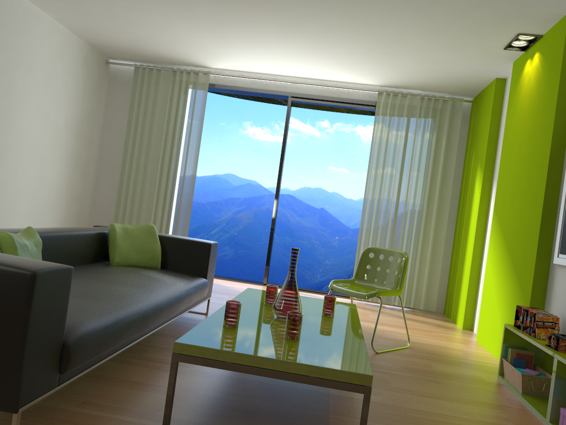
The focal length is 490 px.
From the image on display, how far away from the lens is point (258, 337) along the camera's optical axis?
2.25 metres

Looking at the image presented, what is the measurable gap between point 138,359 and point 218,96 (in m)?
10.2

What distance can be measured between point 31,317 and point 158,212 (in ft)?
15.4

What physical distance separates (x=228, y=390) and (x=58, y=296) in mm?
1063

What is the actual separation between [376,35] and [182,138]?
286 centimetres

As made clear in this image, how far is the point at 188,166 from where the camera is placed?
621 cm

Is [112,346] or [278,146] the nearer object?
[112,346]

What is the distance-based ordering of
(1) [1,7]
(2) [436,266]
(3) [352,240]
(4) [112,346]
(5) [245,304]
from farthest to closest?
(3) [352,240] > (2) [436,266] > (1) [1,7] > (5) [245,304] > (4) [112,346]

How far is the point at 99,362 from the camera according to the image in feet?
7.19

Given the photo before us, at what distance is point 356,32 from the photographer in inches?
174

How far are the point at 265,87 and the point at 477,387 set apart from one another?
14.5ft

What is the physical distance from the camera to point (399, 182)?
593cm

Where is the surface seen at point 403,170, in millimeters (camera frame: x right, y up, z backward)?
(1456, 512, -5936)

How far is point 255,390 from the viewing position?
254cm

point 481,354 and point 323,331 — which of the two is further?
point 481,354

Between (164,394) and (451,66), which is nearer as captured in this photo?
(164,394)

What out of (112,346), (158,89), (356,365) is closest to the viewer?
(356,365)

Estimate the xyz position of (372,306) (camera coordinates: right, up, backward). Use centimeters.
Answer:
(105, -110, -578)

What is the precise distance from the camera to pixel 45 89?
518 centimetres

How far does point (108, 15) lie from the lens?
4841mm

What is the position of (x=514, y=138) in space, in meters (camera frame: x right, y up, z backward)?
(2.03, 0.65, -4.29)

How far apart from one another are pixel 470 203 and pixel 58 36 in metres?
4.84

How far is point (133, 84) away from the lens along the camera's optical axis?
6338 mm
